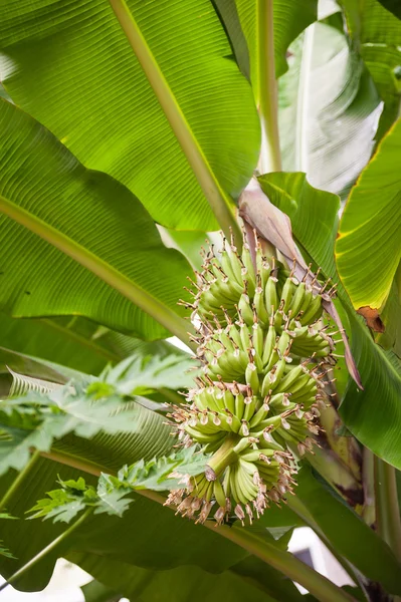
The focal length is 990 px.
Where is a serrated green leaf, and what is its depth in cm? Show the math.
Position in the image: (120, 486)
Edge pixels: (33, 516), (204, 460)
Apparent size = √((204 − 33)² + (516 − 460)²) = 180 px
Real size ≈ 27.5 cm
Depth = focal length × real size ÷ apparent size = 990 × 27.5 ÷ 180 = 151.2 cm
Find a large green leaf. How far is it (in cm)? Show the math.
Position in the image: (327, 108)
Edge pixels: (325, 22), (331, 191)
Apparent size = √((331 − 325)² + (191 − 22)²) = 169 px
Real size ≈ 54.6 cm
Depth = focal length × real size ÷ apparent size = 990 × 54.6 ÷ 169 = 319.8 cm
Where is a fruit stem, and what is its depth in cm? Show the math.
Position in the image: (222, 458)
Edge pixels: (208, 480), (237, 435)
Apparent size = √((237 − 208)² + (480 − 435)²) = 54 px
Real size ≈ 10.3 cm
Depth = focal length × real size ÷ apparent size = 990 × 10.3 ÷ 54 = 188.8 cm
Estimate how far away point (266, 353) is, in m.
2.072
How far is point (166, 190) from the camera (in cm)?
274.4
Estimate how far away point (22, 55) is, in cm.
248.0
